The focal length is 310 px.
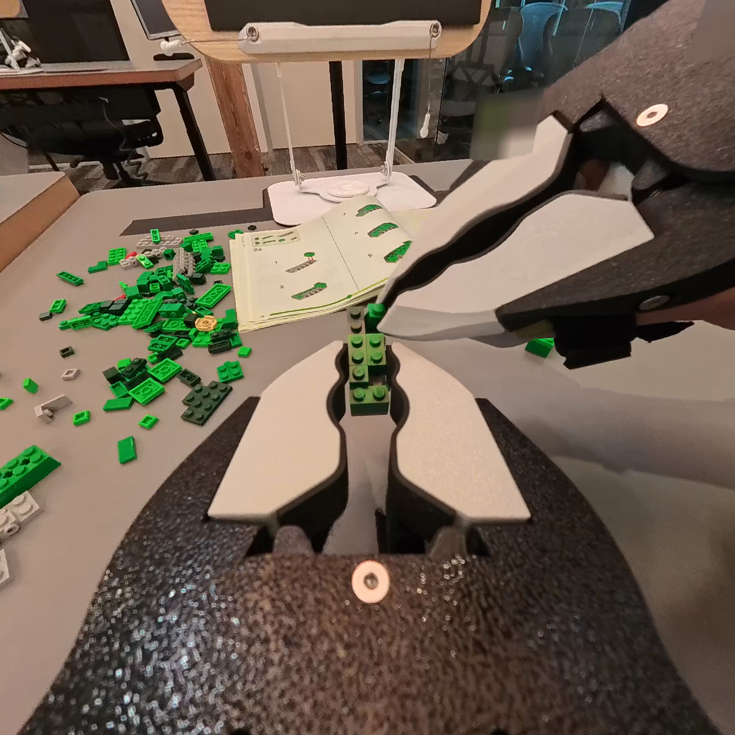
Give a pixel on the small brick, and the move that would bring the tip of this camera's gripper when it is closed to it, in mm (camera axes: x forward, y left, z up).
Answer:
[374,314], offset (-3, -3, 15)

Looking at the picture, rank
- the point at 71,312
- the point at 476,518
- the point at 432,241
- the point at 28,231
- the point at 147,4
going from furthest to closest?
the point at 147,4 → the point at 28,231 → the point at 71,312 → the point at 432,241 → the point at 476,518

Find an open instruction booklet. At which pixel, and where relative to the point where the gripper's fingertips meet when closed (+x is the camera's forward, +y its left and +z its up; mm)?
(318, 266), offset (174, 51, 95)

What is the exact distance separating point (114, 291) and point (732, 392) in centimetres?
50.6

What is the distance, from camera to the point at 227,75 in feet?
5.872

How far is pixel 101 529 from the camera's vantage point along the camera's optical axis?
0.154m

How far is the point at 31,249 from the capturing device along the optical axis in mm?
355

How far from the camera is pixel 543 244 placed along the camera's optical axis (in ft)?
0.309

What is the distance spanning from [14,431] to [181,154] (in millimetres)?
3975

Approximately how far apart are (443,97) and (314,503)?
3.373 m

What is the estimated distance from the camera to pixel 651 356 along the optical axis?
0.758ft

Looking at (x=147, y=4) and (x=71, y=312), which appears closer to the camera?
(x=71, y=312)

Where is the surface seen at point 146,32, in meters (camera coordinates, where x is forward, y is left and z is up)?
(1.874, 1.343, 2.036)

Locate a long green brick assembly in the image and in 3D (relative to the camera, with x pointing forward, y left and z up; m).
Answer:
(366, 354), at (0.131, 0.001, 0.006)

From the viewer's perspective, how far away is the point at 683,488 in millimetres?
165

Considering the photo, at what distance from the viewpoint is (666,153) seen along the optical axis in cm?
7.8

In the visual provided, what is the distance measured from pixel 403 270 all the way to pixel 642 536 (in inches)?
6.78

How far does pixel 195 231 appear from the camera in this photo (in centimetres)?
37.9

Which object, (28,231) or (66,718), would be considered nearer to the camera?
(66,718)

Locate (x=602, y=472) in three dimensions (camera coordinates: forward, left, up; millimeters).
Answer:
(171, -131, -58)
